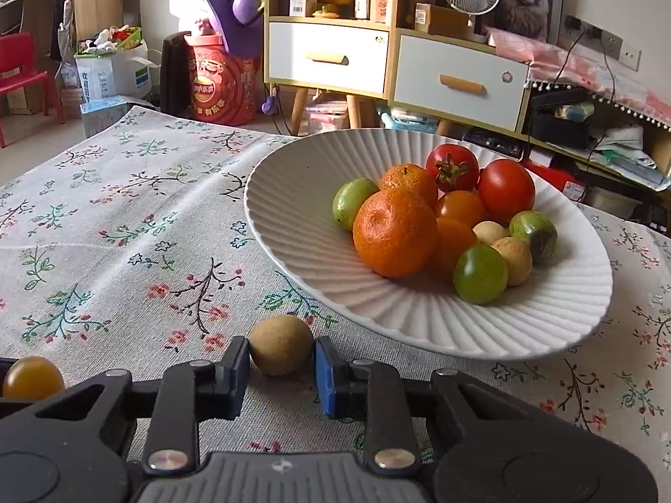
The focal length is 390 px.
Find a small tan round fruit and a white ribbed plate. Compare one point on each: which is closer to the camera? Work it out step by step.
Small tan round fruit: at (282, 343), depth ≈ 13.8 cm
White ribbed plate: at (298, 228), depth ≈ 18.8 cm
Compare the depths: 13.8 < 18.8
Closer: small tan round fruit
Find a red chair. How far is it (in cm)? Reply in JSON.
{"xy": [14, 84], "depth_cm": 127.7}
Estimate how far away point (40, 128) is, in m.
1.44
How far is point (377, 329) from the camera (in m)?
0.12
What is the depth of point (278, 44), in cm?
100.2
